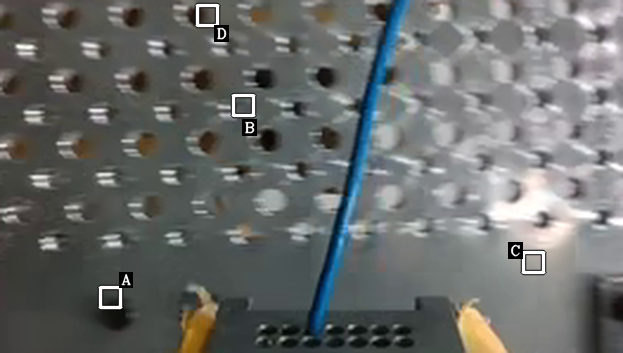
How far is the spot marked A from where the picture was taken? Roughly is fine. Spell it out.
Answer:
two hundred thirty-one millimetres
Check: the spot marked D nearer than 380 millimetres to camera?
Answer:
yes
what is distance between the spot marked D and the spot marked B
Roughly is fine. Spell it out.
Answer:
thirty millimetres
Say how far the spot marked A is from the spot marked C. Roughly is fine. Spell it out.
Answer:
one hundred forty-one millimetres
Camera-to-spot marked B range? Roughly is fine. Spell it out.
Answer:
two hundred thirty-two millimetres
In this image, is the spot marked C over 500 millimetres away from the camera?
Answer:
no
